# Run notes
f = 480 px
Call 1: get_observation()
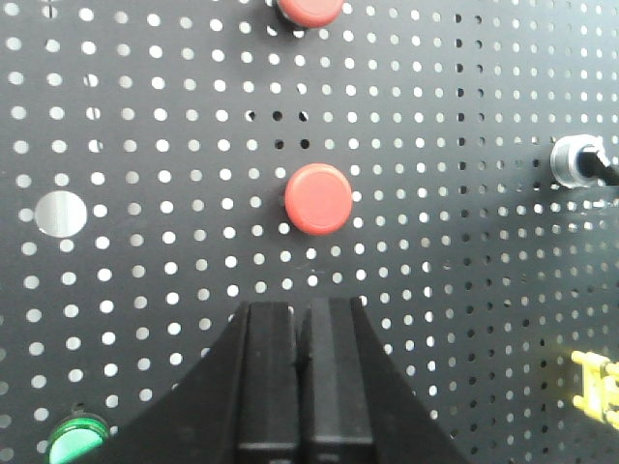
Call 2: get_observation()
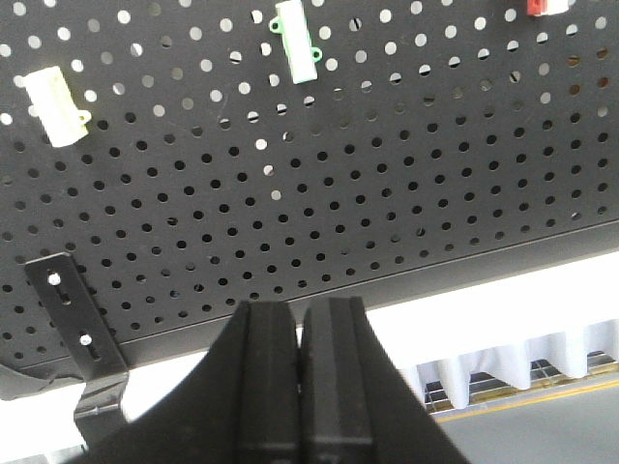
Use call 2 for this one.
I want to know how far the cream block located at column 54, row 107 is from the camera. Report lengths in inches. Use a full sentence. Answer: The camera's distance to the cream block located at column 54, row 107 comes out to 9.3 inches.
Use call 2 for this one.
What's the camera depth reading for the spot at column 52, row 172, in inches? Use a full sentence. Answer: The camera's distance to the spot at column 52, row 172 comes out to 10.4 inches.
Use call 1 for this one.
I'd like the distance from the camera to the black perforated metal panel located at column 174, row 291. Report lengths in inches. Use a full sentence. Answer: The black perforated metal panel located at column 174, row 291 appears at a camera distance of 9.7 inches.
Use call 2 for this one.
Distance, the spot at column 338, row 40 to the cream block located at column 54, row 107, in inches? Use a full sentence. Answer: The real-world distance between the spot at column 338, row 40 and the cream block located at column 54, row 107 is approximately 5.8 inches.
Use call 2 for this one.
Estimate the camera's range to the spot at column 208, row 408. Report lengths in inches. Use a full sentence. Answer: The camera is separated from the spot at column 208, row 408 by 2.8 inches.
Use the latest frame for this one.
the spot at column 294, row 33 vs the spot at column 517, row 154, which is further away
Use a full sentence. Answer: As for the spot at column 294, row 33 and the spot at column 517, row 154, the farther away is the spot at column 517, row 154.
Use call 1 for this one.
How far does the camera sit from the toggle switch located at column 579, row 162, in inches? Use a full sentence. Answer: The depth at the toggle switch located at column 579, row 162 is 12.8 inches.
